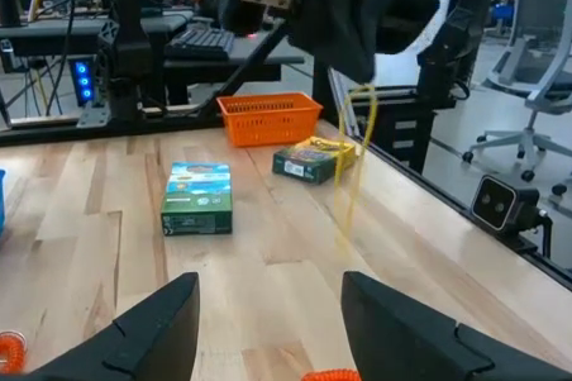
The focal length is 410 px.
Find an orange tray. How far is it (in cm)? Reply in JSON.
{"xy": [267, 118], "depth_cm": 63.7}
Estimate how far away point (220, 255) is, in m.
0.392
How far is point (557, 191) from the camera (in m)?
2.319
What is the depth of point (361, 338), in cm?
9.3
